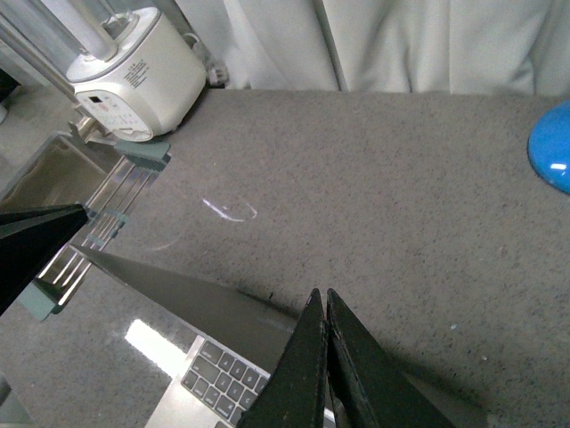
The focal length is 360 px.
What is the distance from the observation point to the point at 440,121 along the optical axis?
0.46 metres

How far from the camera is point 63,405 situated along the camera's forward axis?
18.63 inches

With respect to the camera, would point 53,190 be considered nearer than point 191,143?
No

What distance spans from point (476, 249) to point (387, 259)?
0.09 m

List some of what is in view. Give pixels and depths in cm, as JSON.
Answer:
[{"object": "white rounded plastic kitchen appliance", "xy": [142, 67], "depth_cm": 62.0}]

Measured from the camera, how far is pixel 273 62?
58.7 centimetres

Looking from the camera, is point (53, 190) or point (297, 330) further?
point (53, 190)

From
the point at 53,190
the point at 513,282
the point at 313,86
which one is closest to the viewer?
the point at 513,282

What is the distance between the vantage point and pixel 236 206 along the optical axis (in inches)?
21.28

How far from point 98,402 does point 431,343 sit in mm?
413

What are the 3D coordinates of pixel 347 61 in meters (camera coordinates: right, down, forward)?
(0.092, -0.230, 0.517)

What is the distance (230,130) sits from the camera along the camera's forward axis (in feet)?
2.15

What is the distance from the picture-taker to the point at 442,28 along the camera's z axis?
416 mm

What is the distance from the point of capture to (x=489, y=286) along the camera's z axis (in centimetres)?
33.3

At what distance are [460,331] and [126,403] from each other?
1.286 feet

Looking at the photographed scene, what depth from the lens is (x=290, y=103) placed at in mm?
619

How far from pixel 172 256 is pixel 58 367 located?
23.0 cm

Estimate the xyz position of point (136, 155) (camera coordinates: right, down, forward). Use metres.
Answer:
(-0.318, -0.135, 0.757)
